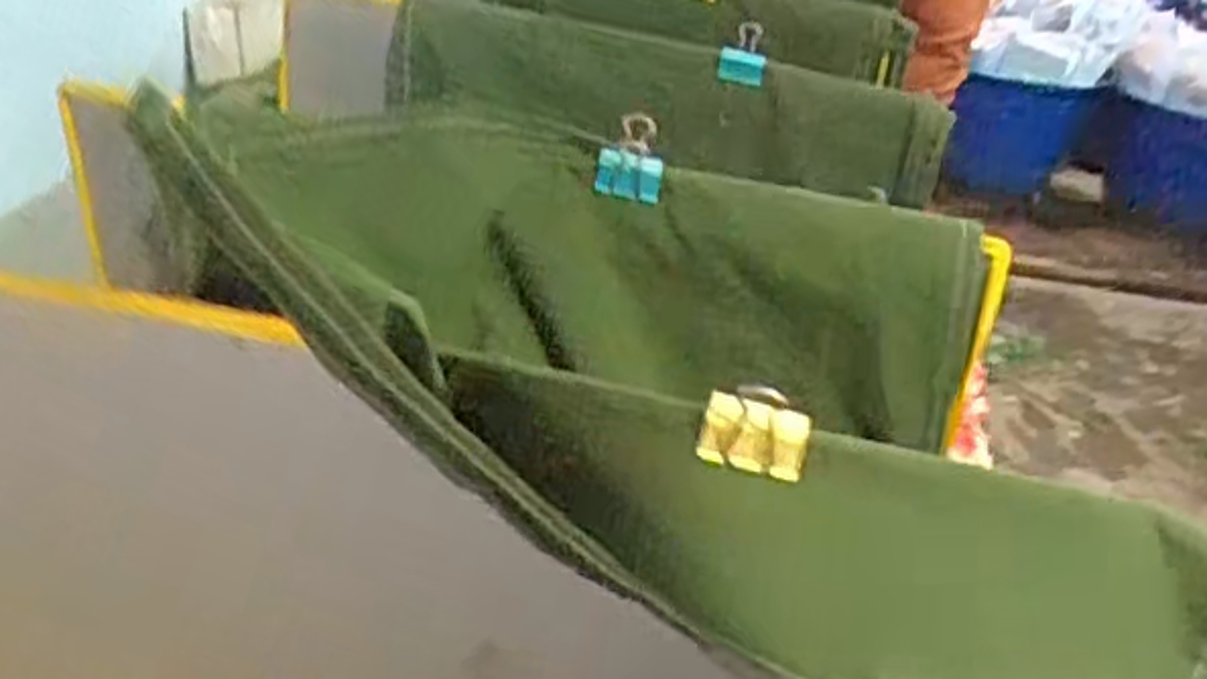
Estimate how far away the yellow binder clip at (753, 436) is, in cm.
38.7
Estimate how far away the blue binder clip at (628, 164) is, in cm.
61.9
